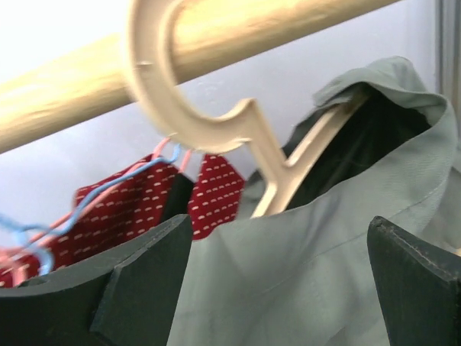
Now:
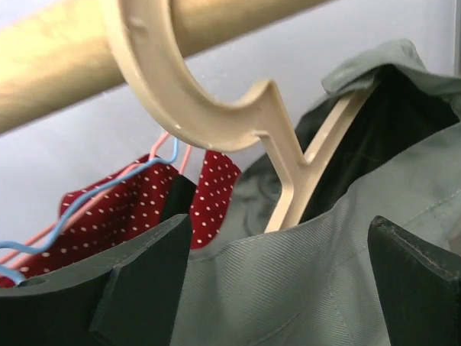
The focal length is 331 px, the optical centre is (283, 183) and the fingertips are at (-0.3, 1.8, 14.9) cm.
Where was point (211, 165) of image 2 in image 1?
[209, 165]
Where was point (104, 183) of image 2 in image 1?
[113, 179]
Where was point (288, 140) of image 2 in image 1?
[271, 146]
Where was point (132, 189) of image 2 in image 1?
[138, 184]
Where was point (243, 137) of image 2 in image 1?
[228, 143]
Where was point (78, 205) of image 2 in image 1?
[91, 198]
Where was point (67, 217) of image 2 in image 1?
[81, 208]
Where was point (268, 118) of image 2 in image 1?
[251, 127]
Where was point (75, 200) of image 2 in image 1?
[88, 194]
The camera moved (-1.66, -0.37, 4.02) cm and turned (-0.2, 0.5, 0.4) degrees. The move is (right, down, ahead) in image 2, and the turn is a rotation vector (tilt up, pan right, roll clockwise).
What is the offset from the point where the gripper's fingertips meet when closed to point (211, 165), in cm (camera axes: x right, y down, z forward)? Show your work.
In image 1: (209, 165)
Lens distortion: small
Corrected for the turn = (209, 165) rotated by (0.2, -0.5, -0.4) degrees = (206, 164)
Disparity in x = 206 − 211 = -5 px, too small to triangulate
Depth by eye ≈ 35.0 cm
Right of the camera = (x − centre x) × depth ÷ focal length = (211 − 283) × 35.0 ÷ 331 = -7.6 cm
Down from the camera = (y − centre y) × depth ÷ focal length = (165 − 183) × 35.0 ÷ 331 = -1.9 cm
Offset = (right, down, depth) − fingertips = (-7.6, -1.9, 35.0) − (-0.3, 1.8, 14.9) = (-7.3, -3.7, 20.1) cm
Would the fingertips close on that exact spot? no
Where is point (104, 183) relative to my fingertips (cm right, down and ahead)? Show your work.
In image 1: (113, 179)
Lens distortion: small
Corrected for the turn = (113, 179) rotated by (0.2, -0.5, -0.4) degrees = (109, 179)
Disparity in x = 109 − 104 = 5 px, too small to triangulate
Depth by eye ≈ 29.3 cm
Right of the camera ≈ -16.0 cm
Down from the camera ≈ 0.1 cm
Offset = (right, down, depth) − fingertips = (-16.0, 0.1, 29.3) − (-0.3, 1.8, 14.9) = (-15.7, -1.7, 14.4) cm
Would the fingertips close on that exact spot? no
